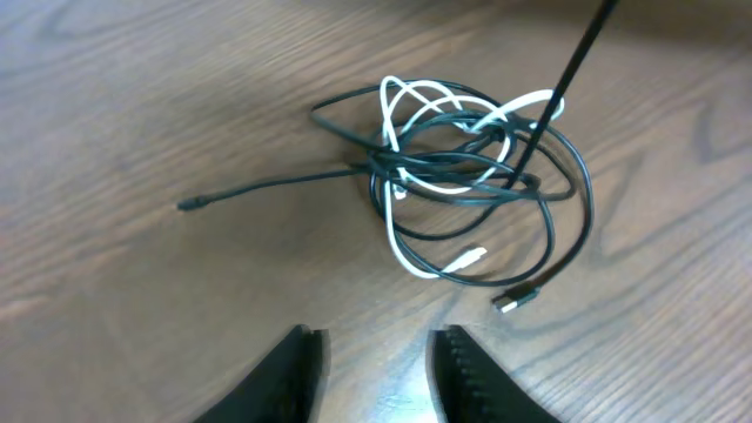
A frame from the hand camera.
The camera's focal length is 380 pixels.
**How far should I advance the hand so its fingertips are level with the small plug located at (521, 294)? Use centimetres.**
16.7 cm

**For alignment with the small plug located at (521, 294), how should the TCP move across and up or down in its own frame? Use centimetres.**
Right by 11.1 cm, down by 11.5 cm

